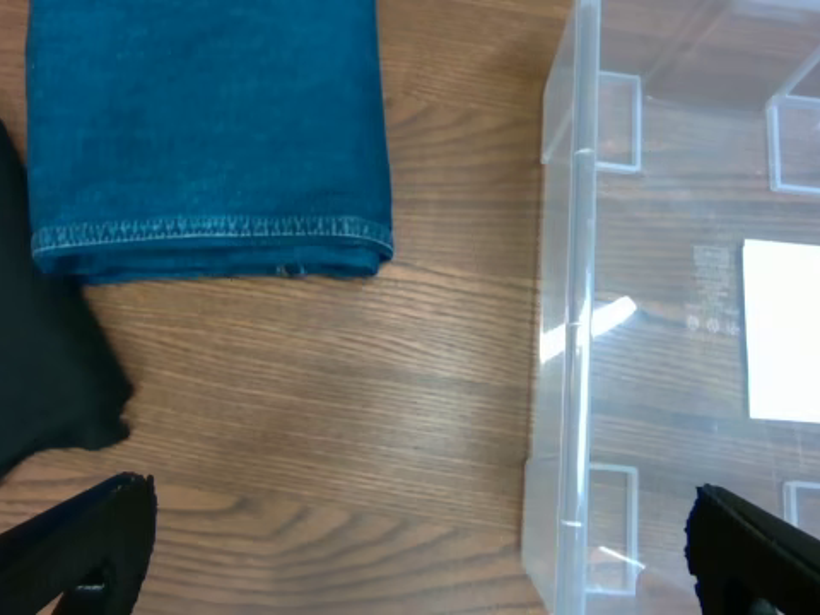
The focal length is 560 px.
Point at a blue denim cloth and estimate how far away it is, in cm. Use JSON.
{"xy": [209, 169], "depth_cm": 31.5}
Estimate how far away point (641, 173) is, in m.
0.394
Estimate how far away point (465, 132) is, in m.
0.396
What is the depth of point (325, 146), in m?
0.328
